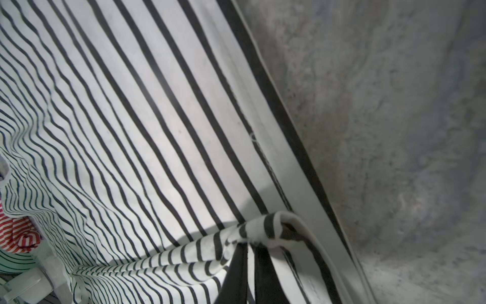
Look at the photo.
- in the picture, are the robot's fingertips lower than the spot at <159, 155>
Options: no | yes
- yes
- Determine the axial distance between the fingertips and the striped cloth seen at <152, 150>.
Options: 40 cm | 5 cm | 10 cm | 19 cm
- 5 cm
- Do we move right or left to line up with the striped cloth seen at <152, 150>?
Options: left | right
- left
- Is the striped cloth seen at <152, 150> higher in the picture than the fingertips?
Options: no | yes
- yes
